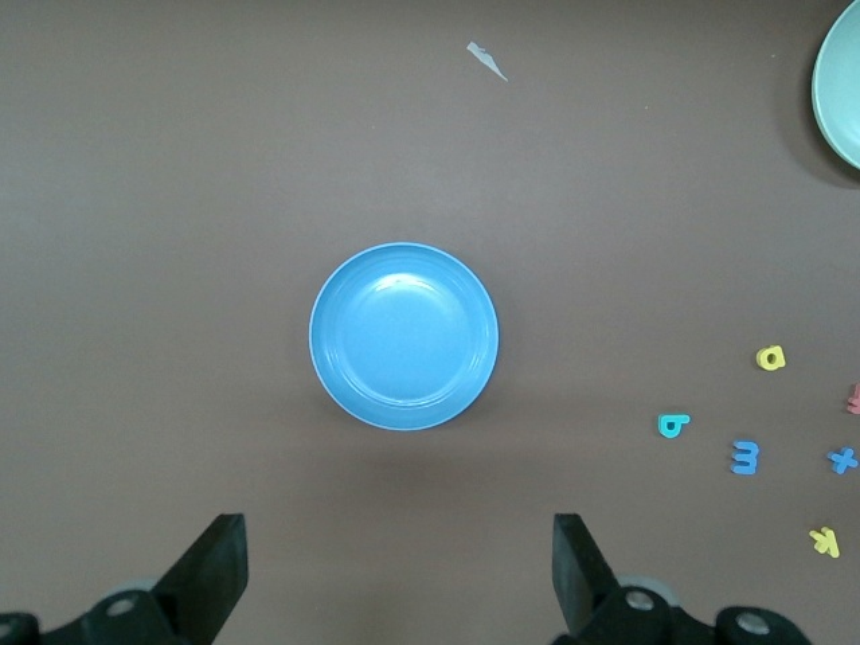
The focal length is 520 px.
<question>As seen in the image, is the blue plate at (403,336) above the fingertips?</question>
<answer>Yes.</answer>
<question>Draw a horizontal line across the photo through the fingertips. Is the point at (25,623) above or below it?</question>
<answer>The point at (25,623) appears below the fingertips in the photo.</answer>
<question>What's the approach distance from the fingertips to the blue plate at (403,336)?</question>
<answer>For the fingertips to be even with the blue plate at (403,336), the arm must advance 400 mm.</answer>
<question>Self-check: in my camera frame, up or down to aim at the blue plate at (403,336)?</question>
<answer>In the wrist camera frame, the gripper points at the blue plate at (403,336) by going up.</answer>
